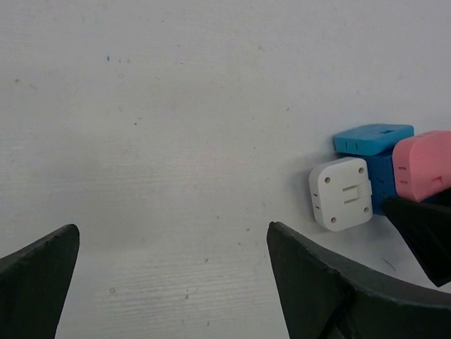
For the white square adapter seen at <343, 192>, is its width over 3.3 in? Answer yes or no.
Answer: No.
